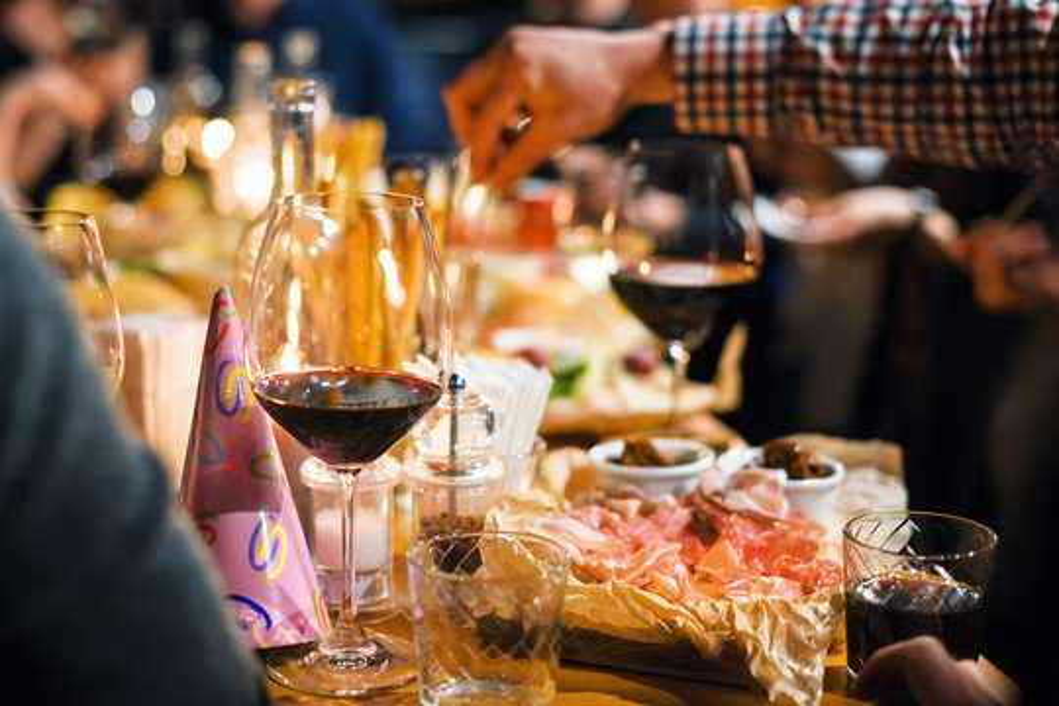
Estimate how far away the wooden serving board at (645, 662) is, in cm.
116.4
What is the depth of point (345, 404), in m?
1.153
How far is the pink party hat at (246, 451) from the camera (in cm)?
116.0
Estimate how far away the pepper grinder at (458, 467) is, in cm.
123.2
